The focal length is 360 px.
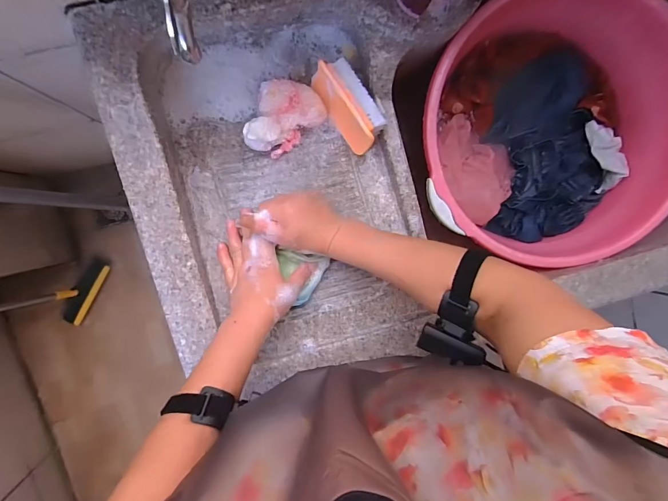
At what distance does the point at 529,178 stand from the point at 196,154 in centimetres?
58.1

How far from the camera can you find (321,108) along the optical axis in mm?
532

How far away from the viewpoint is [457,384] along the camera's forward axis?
0.906ft

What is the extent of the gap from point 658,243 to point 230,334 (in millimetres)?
723

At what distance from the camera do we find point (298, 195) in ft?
1.467

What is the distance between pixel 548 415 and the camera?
21.7cm

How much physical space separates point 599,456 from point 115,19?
0.613 m

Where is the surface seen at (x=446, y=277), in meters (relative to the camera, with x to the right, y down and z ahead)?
(0.117, 0.028, 0.372)

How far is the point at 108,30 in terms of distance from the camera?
43.7 centimetres

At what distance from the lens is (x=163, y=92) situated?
52.0 centimetres

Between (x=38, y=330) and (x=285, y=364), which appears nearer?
(x=285, y=364)

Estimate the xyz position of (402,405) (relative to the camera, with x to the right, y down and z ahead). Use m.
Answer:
(0.051, 0.115, 0.268)

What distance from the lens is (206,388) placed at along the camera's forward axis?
0.375 meters

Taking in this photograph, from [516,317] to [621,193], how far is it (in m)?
0.519

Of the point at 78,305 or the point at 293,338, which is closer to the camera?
the point at 293,338

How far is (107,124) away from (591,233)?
782 millimetres

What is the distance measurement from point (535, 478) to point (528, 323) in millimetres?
162

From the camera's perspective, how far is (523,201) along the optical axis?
0.650m

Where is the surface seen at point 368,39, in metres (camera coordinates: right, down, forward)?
(0.049, -0.299, 0.508)

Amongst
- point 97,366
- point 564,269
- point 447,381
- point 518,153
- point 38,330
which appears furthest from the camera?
point 97,366

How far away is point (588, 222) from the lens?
0.677 m

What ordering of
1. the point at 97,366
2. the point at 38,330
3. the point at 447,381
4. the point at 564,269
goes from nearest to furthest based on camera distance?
the point at 447,381, the point at 564,269, the point at 38,330, the point at 97,366

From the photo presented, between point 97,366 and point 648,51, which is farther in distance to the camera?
point 97,366
